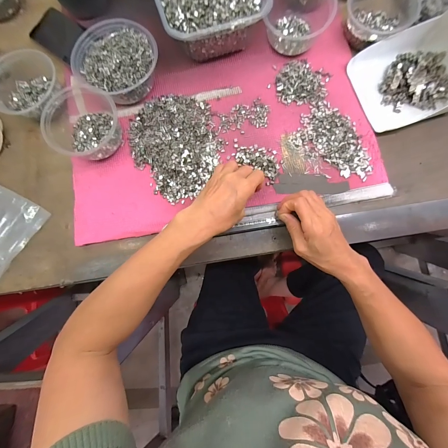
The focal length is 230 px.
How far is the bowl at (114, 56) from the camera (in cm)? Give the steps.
Endpoints: (70, 61), (157, 61)
Real size: about 14.9 cm
Size in pixels = 157 - 70 = 87 px
Depth = focal length * real size / size in pixels = 230 * 14.9 / 87 = 39.4 cm
